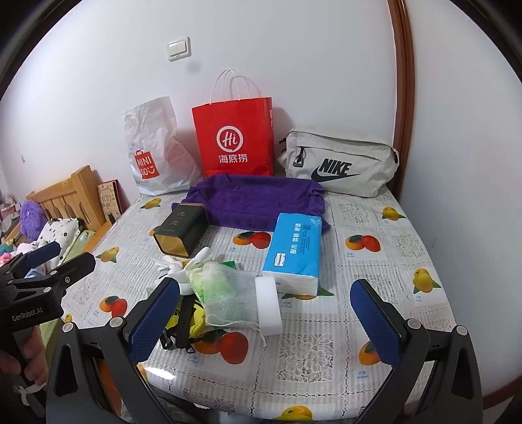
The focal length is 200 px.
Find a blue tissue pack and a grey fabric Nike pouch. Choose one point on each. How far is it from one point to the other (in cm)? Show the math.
Blue tissue pack: pixel (292, 258), depth ≈ 31.5 cm
Grey fabric Nike pouch: pixel (348, 162), depth ≈ 52.9 cm
Gap across the image ≈ 30.4 cm
Depth gap = 52.9 − 31.5 = 21.4 cm
Total distance = √(gap across the image² + depth gap²) = √(30.4² + 21.4²) = 37.2 cm
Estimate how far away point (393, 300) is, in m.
0.285
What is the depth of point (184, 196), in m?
0.631
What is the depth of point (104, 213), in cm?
85.5
